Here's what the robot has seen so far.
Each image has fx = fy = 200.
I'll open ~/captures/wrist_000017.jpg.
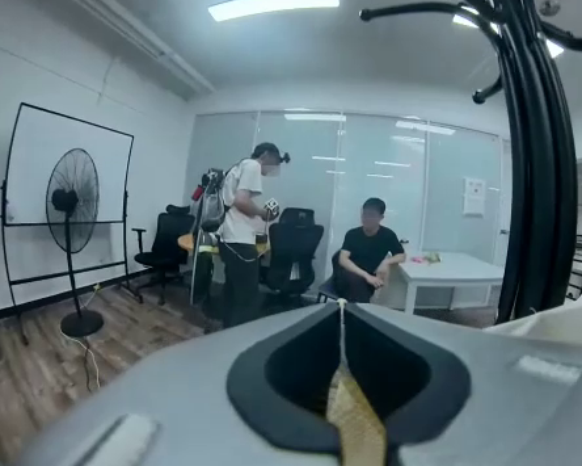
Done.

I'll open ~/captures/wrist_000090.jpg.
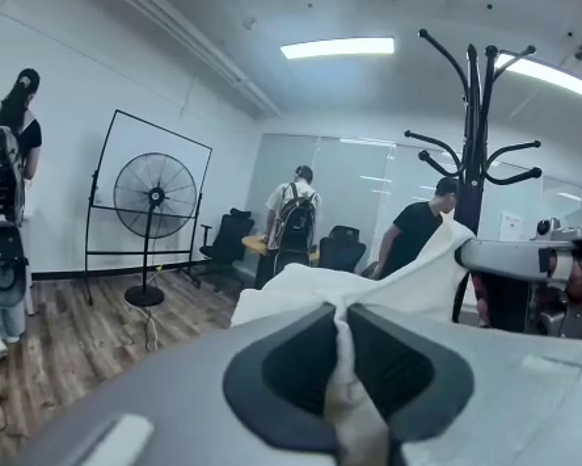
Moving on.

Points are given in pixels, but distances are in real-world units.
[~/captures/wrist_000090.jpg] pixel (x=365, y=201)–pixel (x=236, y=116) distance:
2.40 meters
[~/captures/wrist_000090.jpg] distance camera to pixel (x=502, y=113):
1.33 meters
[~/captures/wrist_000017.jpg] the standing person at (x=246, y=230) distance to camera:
1.26 meters
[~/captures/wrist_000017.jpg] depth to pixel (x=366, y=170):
2.03 meters
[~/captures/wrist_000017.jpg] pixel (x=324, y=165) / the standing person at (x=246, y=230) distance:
1.35 meters
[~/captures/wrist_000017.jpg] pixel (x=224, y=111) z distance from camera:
2.45 meters
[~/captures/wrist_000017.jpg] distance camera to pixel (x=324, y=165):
2.16 meters
